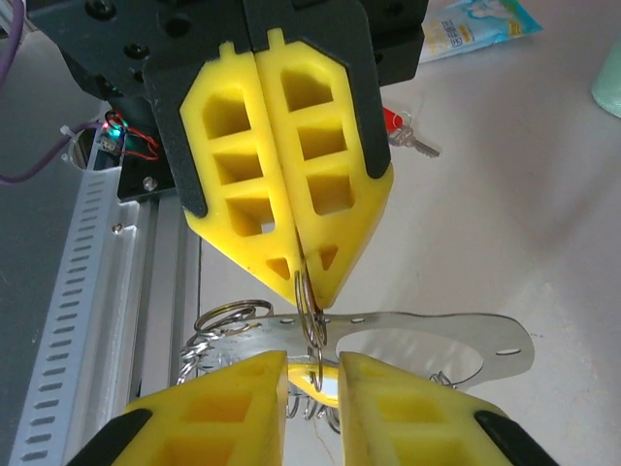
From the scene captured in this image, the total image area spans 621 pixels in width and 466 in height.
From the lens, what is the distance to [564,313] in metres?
0.25

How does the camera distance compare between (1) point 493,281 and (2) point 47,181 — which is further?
(2) point 47,181

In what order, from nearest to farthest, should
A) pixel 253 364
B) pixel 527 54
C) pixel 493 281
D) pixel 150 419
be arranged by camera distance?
pixel 150 419 < pixel 253 364 < pixel 493 281 < pixel 527 54

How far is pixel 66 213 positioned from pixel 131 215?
0.07 m

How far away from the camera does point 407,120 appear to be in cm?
36.1

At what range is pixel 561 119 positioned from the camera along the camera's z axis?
0.33 m

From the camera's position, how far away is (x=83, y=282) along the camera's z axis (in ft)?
1.06

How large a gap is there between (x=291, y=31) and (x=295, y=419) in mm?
225

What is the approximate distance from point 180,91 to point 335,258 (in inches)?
2.10

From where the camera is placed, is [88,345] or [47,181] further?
[47,181]

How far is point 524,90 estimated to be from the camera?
35.7cm

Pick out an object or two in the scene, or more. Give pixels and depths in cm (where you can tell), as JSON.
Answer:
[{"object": "glittery silver chain", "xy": [218, 325]}, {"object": "red-headed key", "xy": [393, 120], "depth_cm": 36.0}, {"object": "keyring", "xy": [309, 316]}, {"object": "bench", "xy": [505, 214], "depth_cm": 29.2}, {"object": "blue-printed packet", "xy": [471, 24], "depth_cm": 39.3}]

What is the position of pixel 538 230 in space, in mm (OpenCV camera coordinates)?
(170, -2, 281)

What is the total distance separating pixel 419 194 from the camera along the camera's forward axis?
315mm

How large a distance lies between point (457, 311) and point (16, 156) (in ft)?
1.59

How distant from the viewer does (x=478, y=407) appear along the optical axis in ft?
0.21

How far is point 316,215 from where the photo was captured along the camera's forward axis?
0.300 feet

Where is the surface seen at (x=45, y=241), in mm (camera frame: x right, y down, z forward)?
(-247, 8, 355)
